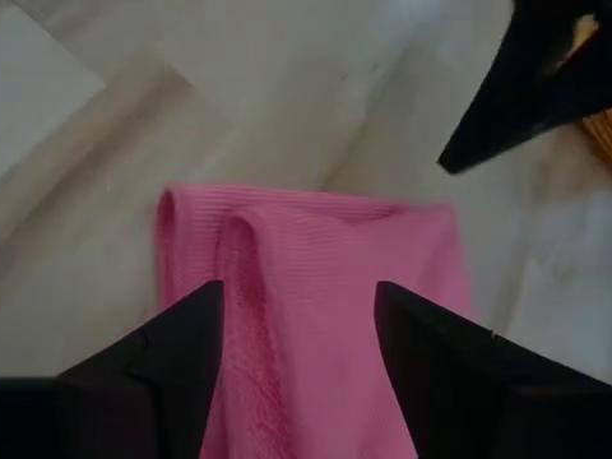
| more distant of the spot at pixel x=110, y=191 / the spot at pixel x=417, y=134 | The spot at pixel x=417, y=134 |
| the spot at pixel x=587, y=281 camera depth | 29 centimetres |
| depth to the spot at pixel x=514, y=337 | 24 centimetres |
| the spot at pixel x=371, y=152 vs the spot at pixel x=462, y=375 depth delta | 14 centimetres |
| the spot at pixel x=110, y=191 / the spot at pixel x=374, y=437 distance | 14 centimetres |
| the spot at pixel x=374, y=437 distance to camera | 16 centimetres |
